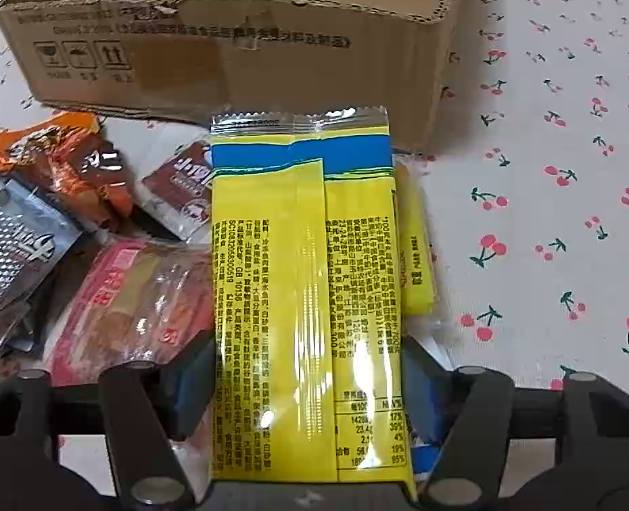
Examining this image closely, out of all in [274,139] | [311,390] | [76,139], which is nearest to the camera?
[311,390]

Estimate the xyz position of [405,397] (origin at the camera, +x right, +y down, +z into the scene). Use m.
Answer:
(0.023, 0.036, 0.123)

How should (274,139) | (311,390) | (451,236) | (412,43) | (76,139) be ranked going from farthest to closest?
(76,139) > (451,236) > (412,43) > (274,139) > (311,390)

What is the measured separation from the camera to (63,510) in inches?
1.94

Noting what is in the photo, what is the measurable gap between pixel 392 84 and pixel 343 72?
0.071 feet

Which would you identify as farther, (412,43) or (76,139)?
(76,139)

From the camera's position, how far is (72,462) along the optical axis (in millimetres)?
162

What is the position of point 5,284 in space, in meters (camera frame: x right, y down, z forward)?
(-0.126, 0.014, 0.177)

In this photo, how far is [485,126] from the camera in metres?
0.250

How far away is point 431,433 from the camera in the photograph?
9.8 cm

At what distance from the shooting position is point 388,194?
149 mm

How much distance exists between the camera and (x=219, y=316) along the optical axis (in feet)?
0.456

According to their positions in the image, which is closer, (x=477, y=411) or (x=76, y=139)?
(x=477, y=411)

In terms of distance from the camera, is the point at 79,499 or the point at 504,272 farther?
the point at 504,272

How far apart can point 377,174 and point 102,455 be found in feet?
0.457

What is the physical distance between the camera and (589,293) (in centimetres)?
19.1

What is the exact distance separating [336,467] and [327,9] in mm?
163

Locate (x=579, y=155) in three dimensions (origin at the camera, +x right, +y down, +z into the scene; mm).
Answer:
(141, -51, 236)

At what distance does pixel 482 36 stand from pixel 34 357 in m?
0.321

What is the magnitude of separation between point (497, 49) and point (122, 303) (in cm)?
26.7

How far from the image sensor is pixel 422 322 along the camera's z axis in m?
0.190

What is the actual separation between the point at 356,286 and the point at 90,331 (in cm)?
10.0

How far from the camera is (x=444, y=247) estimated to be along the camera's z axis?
20.9cm
